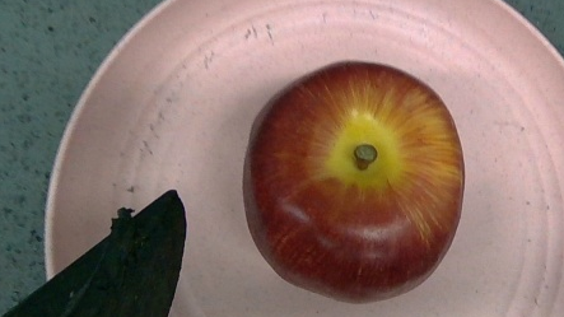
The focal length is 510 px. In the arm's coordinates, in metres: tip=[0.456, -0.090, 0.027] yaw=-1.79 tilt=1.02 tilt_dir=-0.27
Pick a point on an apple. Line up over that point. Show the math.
Apple: pixel (354, 167)
Going straight down, the gripper lands at: (360, 263)
Gap right in the picture ≈ -0.003 m
Gap up in the picture ≈ 0.026 m
Picture right, in the arm's axes = (cos(yaw), sin(yaw)) = (cos(-1.79), sin(-1.79)) = (-0.217, -0.976)
Picture up, in the arm's axes = (-sin(yaw), cos(yaw)) = (0.976, -0.217)
Move = gap right × picture right + gap up × picture up = -0.003 × (-0.217, -0.976) + 0.026 × (0.976, -0.217) = (0.026, -0.003) m
Goal = tip + move = (0.456, -0.090) + (0.026, -0.003) = (0.482, -0.093) m
Length of the move = √(0.026² + (-0.003)²) = 0.026 m
Lined up before moving (within 0.02 m)? 0.026 ≥ 0.02, so no
